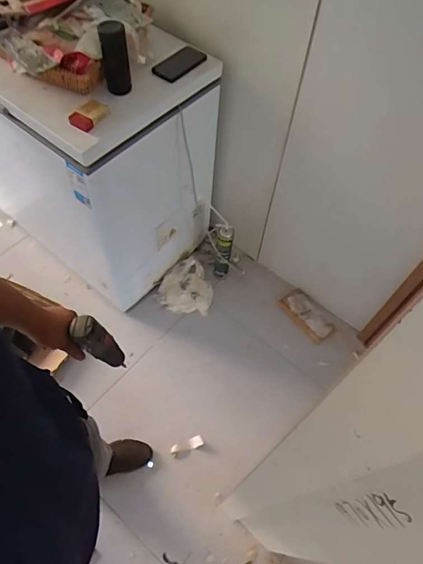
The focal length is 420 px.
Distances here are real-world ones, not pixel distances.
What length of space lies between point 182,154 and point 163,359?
2.533 ft

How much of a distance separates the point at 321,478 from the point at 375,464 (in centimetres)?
14.9

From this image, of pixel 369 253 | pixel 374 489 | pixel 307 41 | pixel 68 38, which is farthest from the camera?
pixel 369 253

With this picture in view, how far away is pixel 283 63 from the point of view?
3.501 feet

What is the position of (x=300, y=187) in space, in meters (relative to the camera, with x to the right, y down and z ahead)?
(0.319, -0.337, 1.514)

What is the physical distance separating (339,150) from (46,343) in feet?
3.302

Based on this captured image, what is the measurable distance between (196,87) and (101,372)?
3.424 ft

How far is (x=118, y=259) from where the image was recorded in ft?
5.238

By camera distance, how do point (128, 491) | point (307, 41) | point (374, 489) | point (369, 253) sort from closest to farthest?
point (374, 489) < point (307, 41) < point (128, 491) < point (369, 253)

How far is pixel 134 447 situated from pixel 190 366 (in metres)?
0.352

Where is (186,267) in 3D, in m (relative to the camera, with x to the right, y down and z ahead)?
(-0.106, -0.061, 1.812)

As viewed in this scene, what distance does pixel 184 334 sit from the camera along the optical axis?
1713 mm

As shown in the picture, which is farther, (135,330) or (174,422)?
(135,330)

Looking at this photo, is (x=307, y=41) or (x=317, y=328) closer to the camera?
(x=307, y=41)

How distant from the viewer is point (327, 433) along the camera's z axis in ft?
1.126

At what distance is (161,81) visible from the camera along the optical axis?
119.7cm

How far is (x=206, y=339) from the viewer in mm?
1709

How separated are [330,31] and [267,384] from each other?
1.149 meters

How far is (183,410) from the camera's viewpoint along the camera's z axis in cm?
153.5

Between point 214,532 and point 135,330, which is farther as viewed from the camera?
point 135,330

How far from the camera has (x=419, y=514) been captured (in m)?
0.339

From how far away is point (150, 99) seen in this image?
117.2cm

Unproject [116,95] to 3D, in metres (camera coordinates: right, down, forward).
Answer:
(-0.253, -0.493, 1.122)
